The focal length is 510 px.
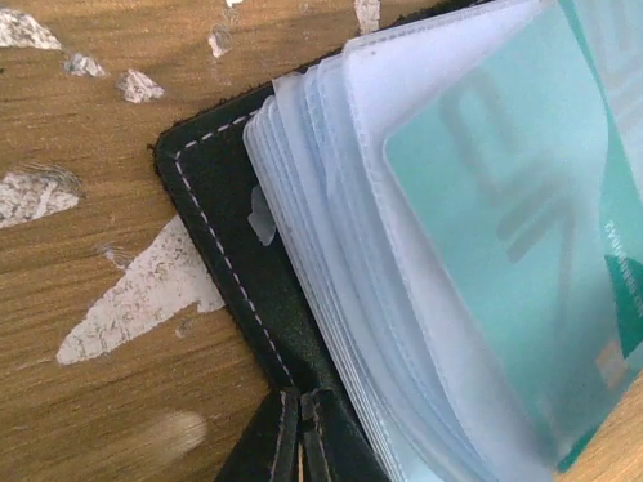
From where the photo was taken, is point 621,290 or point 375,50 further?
point 621,290

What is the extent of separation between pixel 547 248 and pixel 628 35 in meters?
0.056

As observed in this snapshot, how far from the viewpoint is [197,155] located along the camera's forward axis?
0.255ft

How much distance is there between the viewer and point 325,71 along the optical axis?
76mm

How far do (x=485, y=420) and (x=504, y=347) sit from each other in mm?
14

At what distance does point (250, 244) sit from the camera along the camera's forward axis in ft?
0.275

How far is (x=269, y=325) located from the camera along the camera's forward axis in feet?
0.290

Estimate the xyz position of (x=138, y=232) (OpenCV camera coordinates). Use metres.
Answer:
(-0.029, -0.001, 0.078)

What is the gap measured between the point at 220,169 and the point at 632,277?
0.326 ft

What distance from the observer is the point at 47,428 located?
0.245ft

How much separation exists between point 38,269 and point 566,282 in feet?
0.323

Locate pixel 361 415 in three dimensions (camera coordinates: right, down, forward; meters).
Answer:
(0.007, 0.033, 0.096)

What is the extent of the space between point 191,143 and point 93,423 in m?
0.047

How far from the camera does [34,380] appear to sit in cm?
7.3

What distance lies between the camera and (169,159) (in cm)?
7.6

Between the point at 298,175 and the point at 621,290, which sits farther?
the point at 621,290

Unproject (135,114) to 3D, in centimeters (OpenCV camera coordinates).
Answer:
(-2.8, -1.9, 7.5)

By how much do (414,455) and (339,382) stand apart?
23 mm

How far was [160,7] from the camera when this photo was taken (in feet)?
0.245

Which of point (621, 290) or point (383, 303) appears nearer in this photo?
point (383, 303)

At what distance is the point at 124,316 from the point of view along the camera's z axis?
0.258ft
